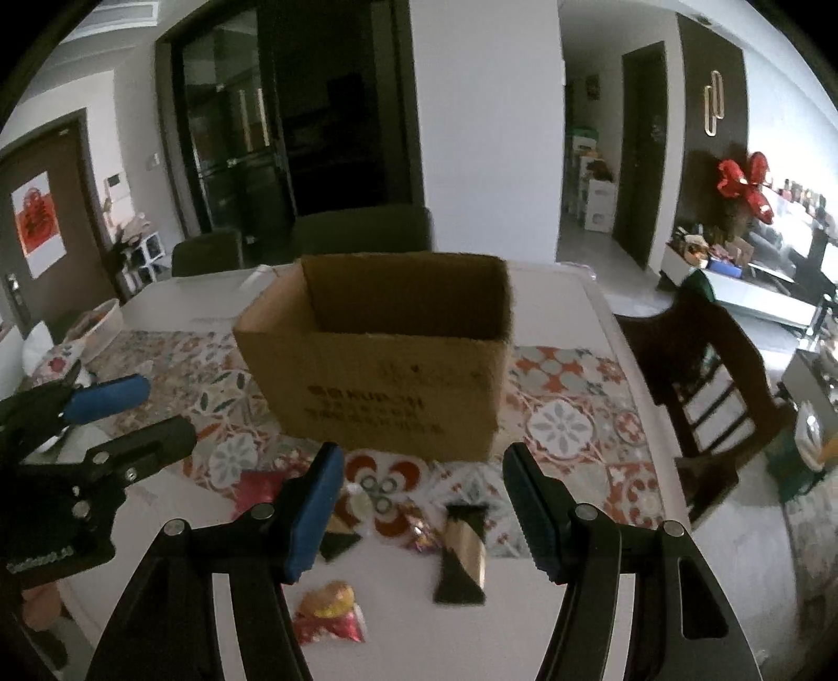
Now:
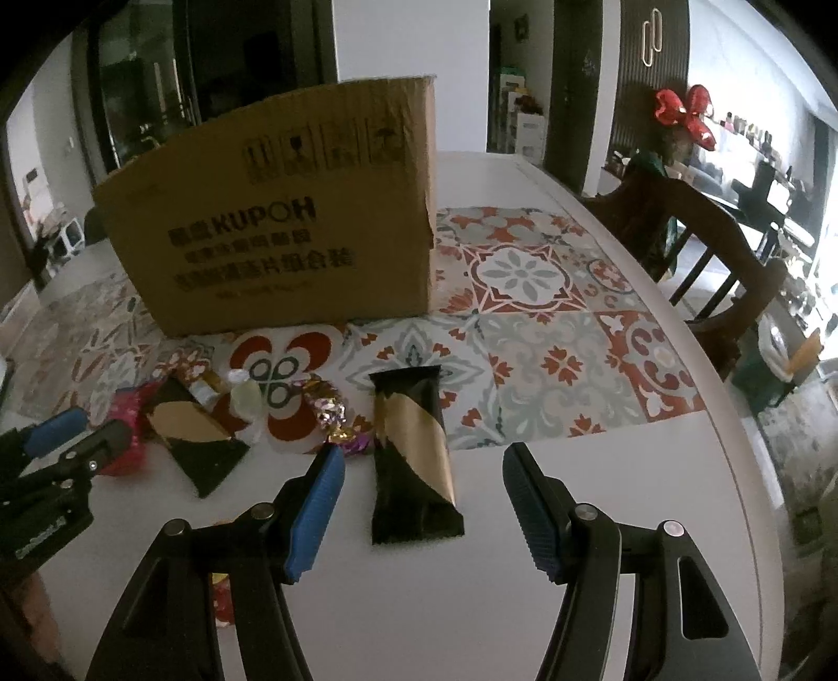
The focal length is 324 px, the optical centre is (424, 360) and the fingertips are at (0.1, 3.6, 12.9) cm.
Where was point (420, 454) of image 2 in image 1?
[469, 558]
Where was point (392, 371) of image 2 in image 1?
[459, 505]
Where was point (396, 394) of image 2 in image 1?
[460, 521]
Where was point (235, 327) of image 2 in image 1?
[347, 443]
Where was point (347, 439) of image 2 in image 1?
[428, 544]
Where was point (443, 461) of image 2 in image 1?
[481, 565]
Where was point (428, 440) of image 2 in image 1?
[474, 551]
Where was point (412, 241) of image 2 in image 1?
[485, 428]
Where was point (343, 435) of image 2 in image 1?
[426, 542]
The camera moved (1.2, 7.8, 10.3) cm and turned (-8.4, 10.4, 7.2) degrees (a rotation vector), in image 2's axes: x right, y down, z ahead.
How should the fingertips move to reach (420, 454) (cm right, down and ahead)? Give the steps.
Match in image 1: (469, 558)
Lens distortion: too large to triangulate
Depth ~ 14.3 cm
Right of the camera = (x - centre x) * depth / focal length = (420 - 424) * 14.3 / 324 = -0.2 cm
Down from the camera = (y - centre y) * depth / focal length = (454 - 360) * 14.3 / 324 = 4.1 cm
Offset = (right, down, depth) - fingertips = (-0.2, 4.1, 14.3) - (0.1, 3.6, 12.9) = (-0.3, 0.5, 1.4) cm
Between the fingers? maybe
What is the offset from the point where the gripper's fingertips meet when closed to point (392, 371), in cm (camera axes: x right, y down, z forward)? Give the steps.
Match in image 1: (459, 505)
Lens distortion: too large to triangulate
Depth ~ 17.9 cm
Right of the camera = (x - centre x) * depth / focal length = (392 - 424) * 17.9 / 324 = -1.8 cm
Down from the camera = (y - centre y) * depth / focal length = (371 - 360) * 17.9 / 324 = 0.6 cm
Offset = (right, down, depth) - fingertips = (-1.8, 0.6, 17.9) - (0.1, 3.6, 12.9) = (-1.9, -3.0, 5.0) cm
Between the fingers? no
